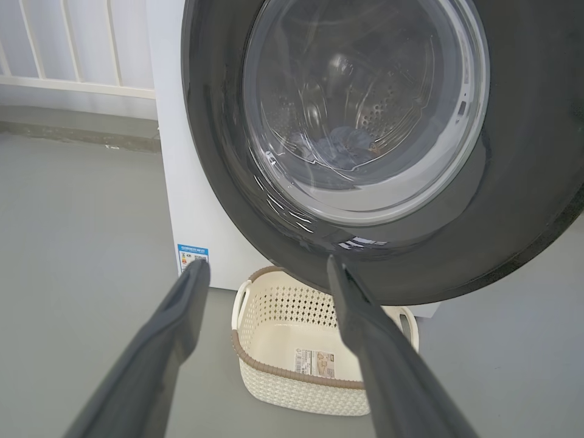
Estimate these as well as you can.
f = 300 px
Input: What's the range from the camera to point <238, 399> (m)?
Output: Around 0.493 m.
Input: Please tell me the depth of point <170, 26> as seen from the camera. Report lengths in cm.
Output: Around 38.4 cm.
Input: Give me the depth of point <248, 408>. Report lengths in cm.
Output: Around 48.4 cm.
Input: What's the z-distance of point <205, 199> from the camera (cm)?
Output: Around 53.5 cm.
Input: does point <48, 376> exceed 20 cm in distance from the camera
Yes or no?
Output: Yes.
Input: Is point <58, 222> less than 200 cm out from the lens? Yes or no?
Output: Yes.
